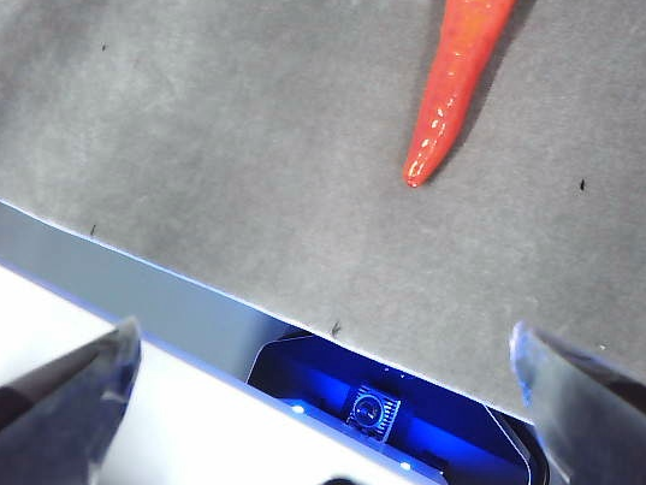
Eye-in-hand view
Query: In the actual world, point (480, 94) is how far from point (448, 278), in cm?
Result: 11.3 cm
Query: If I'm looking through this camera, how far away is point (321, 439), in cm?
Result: 32.9 cm
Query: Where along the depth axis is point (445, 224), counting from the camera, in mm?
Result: 320 mm
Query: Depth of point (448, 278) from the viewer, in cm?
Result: 31.4 cm
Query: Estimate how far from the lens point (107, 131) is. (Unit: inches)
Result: 17.6 in
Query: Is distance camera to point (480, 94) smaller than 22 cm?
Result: no
